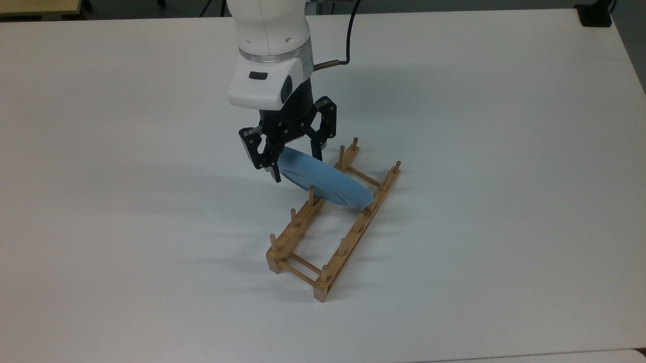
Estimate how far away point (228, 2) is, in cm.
48.2
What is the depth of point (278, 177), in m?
0.67
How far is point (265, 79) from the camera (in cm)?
50.0
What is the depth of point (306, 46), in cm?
52.3
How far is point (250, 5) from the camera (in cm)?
46.3
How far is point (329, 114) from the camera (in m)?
0.64
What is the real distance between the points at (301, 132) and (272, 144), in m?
0.04
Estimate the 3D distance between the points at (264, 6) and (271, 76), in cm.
7.4
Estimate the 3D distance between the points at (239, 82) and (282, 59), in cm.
5.5
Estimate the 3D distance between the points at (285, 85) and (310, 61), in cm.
5.8
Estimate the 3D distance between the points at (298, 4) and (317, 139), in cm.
22.1
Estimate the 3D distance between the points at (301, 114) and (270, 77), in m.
0.09
